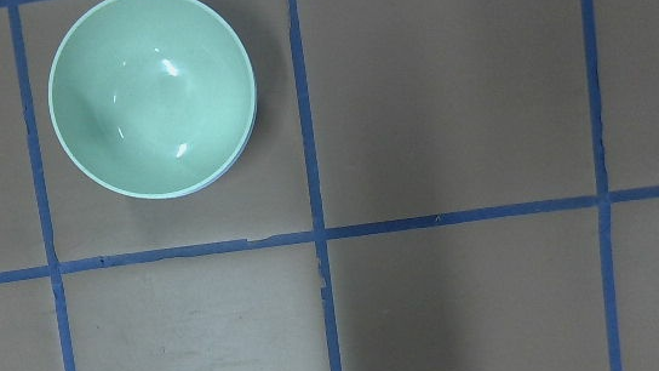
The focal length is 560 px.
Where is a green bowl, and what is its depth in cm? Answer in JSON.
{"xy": [152, 84], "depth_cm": 47.4}
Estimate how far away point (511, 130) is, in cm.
47.4
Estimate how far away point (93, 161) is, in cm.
43.2
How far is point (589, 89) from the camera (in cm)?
46.8
